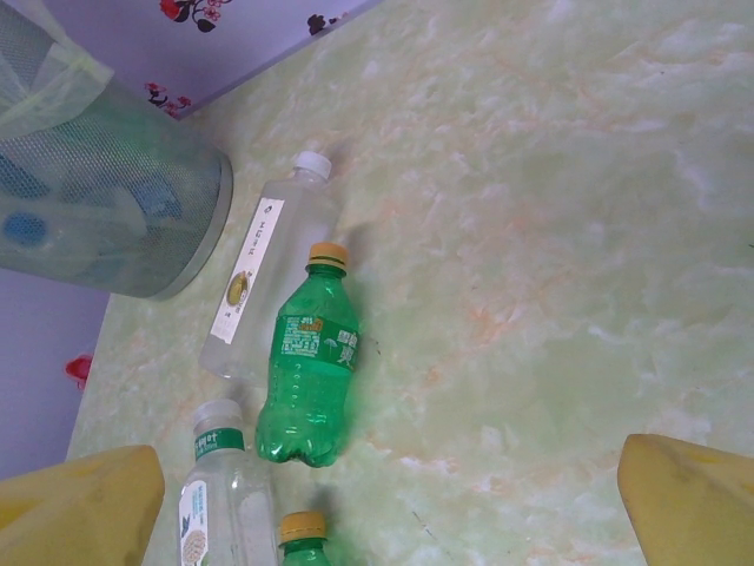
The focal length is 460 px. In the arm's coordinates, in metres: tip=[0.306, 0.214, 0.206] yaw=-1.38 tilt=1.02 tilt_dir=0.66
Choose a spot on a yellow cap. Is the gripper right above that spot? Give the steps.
Yellow cap: pixel (308, 524)
Going straight down, the gripper lands at: (612, 477)
Error right in the picture ≈ -0.186 m
Error up in the picture ≈ -0.022 m
Picture right, in the arm's axes = (cos(yaw), sin(yaw)) = (cos(-1.38), sin(-1.38)) = (0.190, -0.982)
Picture up, in the arm's axes = (-sin(yaw), cos(yaw)) = (0.982, 0.190)
Move = error right × picture right + error up × picture up = -0.186 × (0.190, -0.982) + (-0.022) × (0.982, 0.190) = (-0.057, 0.178) m
Target = tip + move = (0.306, 0.214) + (-0.057, 0.178) = (0.249, 0.392) m
Length of the move = √((-0.057)² + 0.178²) = 0.187 m
Lined up (within 0.02 m)? 0.187 ≥ 0.02, so no
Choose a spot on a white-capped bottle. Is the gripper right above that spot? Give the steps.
White-capped bottle: pixel (297, 212)
Going straight down, the gripper lands at: (612, 477)
Error right in the picture ≈ -0.185 m
Error up in the picture ≈ 0.206 m
Picture right, in the arm's axes = (cos(yaw), sin(yaw)) = (cos(-1.38), sin(-1.38)) = (0.190, -0.982)
Picture up, in the arm's axes = (-sin(yaw), cos(yaw)) = (0.982, 0.190)
Move = error right × picture right + error up × picture up = -0.185 × (0.190, -0.982) + 0.206 × (0.982, 0.190) = (0.167, 0.221) m
Target = tip + move = (0.306, 0.214) + (0.167, 0.221) = (0.473, 0.435) m
Length of the move = √(0.167² + 0.221²) = 0.277 m
Lined up (within 0.02 m)? 0.277 ≥ 0.02, so no
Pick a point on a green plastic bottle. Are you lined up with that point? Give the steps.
Green plastic bottle: pixel (315, 341)
Going straight down, the gripper lands at: (612, 477)
Error right in the picture ≈ -0.158 m
Error up in the picture ≈ 0.091 m
Picture right, in the arm's axes = (cos(yaw), sin(yaw)) = (cos(-1.38), sin(-1.38)) = (0.190, -0.982)
Picture up, in the arm's axes = (-sin(yaw), cos(yaw)) = (0.982, 0.190)
Move = error right × picture right + error up × picture up = -0.158 × (0.190, -0.982) + 0.091 × (0.982, 0.190) = (0.059, 0.172) m
Target = tip + move = (0.306, 0.214) + (0.059, 0.172) = (0.365, 0.386) m
Length of the move = √(0.059² + 0.172²) = 0.182 m
Lined up (within 0.02 m)? 0.182 ≥ 0.02, so no
